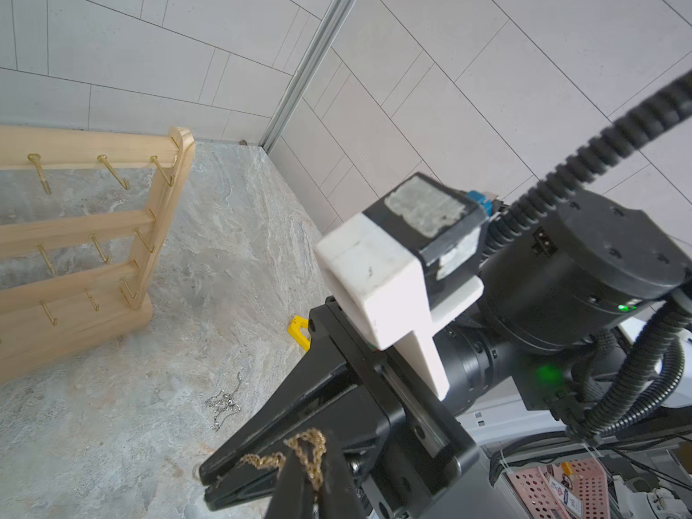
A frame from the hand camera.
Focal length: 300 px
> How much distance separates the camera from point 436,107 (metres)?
roughly 0.670 metres
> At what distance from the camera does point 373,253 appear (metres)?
roughly 0.097 metres
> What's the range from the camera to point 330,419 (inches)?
roughly 5.2 inches
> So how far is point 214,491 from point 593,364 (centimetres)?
roughly 22.0 centimetres
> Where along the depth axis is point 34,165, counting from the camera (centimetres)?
roughly 17.6 centimetres
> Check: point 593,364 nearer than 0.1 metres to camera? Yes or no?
no
